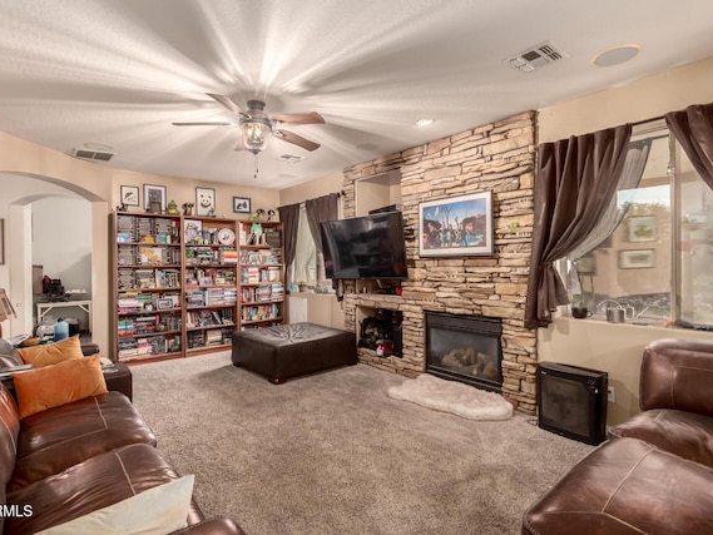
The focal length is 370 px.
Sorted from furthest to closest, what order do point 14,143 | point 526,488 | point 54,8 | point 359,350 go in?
point 359,350, point 14,143, point 526,488, point 54,8

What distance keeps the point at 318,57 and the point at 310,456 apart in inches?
105

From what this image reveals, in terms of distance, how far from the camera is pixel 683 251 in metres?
2.75

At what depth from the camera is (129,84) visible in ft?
8.59

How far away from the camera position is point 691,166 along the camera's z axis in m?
2.71

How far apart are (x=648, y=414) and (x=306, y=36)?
2883 mm

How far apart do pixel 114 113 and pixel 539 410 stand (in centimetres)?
434

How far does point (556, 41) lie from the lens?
228cm

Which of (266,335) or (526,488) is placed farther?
(266,335)

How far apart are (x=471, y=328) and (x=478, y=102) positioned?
6.99 ft

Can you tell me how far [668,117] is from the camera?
2.60 meters

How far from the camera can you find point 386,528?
1.89 metres

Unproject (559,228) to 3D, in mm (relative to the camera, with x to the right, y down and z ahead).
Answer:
(1662, -319, 3116)

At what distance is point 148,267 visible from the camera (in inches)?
209

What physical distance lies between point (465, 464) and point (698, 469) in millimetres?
1238

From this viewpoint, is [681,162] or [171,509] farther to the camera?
[681,162]

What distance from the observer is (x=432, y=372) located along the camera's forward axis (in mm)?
4230

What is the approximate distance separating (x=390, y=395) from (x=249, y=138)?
2713 millimetres

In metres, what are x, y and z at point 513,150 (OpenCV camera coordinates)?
(1.43, -1.07, 3.45)

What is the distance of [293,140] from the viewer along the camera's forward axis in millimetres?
3171

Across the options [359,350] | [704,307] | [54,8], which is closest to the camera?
[54,8]

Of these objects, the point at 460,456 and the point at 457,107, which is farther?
the point at 457,107

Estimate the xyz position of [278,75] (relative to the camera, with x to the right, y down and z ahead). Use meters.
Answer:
(-0.54, -1.33, 2.58)
